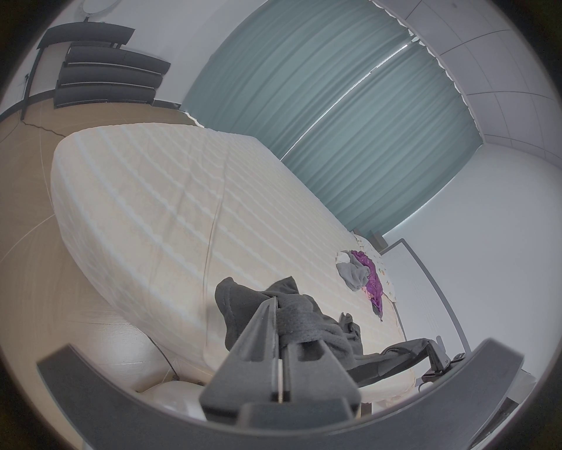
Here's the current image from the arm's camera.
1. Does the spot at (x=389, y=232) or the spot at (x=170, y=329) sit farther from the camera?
the spot at (x=389, y=232)
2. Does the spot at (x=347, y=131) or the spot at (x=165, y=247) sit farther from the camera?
the spot at (x=347, y=131)
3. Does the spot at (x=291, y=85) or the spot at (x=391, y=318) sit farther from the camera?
the spot at (x=291, y=85)
